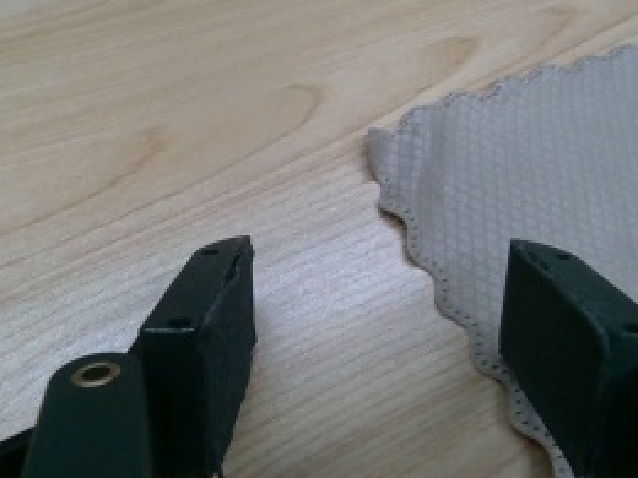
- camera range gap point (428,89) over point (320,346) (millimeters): 36
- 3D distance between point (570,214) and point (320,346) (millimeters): 69
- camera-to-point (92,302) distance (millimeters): 110
